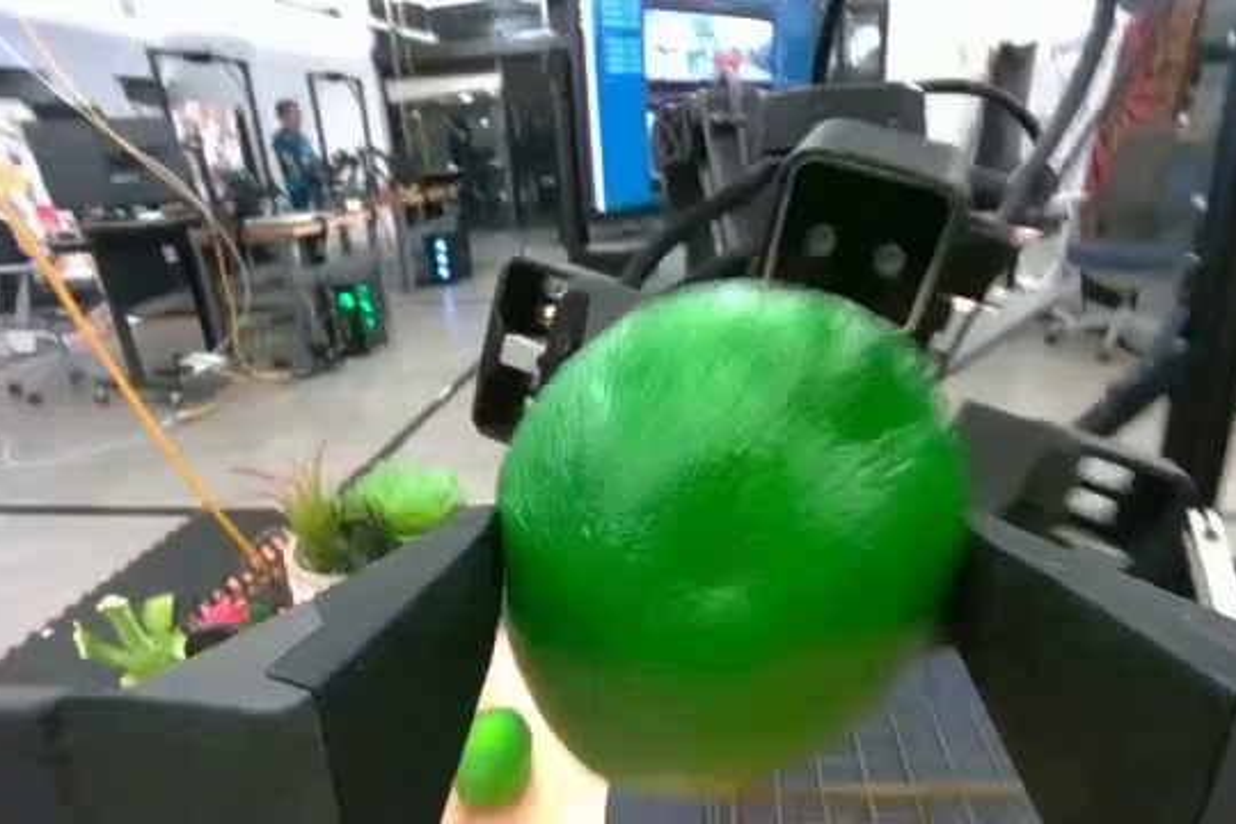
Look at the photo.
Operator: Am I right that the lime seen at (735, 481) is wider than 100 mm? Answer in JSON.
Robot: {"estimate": false}
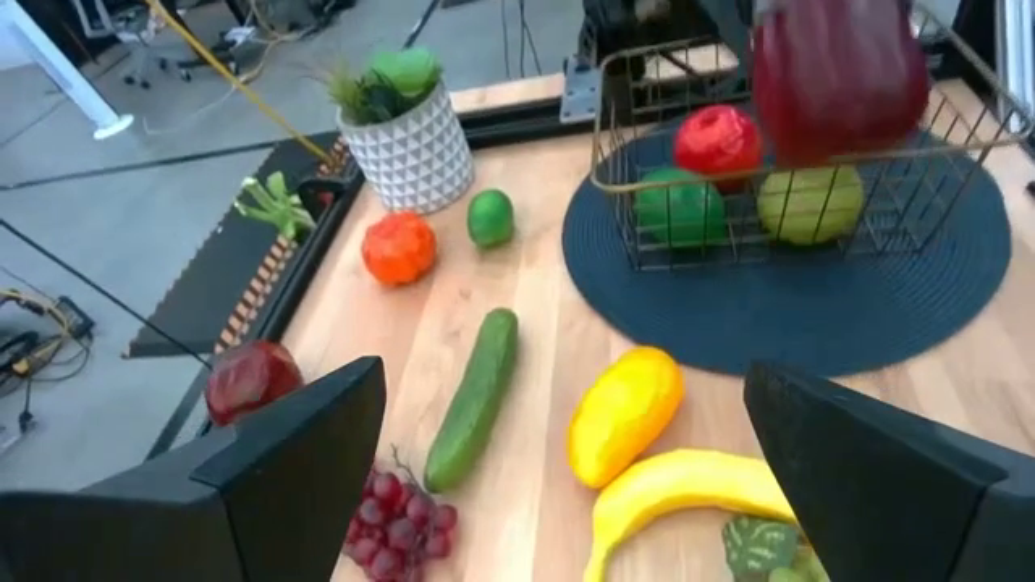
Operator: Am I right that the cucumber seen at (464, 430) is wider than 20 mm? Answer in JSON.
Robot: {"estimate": true}
